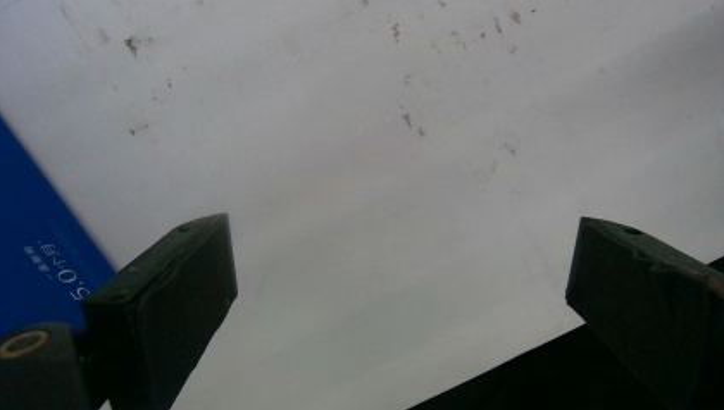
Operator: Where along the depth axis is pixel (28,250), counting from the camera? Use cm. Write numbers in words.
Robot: sixteen centimetres
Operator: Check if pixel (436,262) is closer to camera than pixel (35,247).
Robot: no
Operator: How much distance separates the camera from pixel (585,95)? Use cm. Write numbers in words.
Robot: twenty centimetres
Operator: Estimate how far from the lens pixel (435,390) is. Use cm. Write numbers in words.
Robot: twenty-four centimetres
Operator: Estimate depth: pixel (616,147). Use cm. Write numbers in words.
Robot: twenty-one centimetres
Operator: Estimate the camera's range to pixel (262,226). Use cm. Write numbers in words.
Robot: twenty-one centimetres
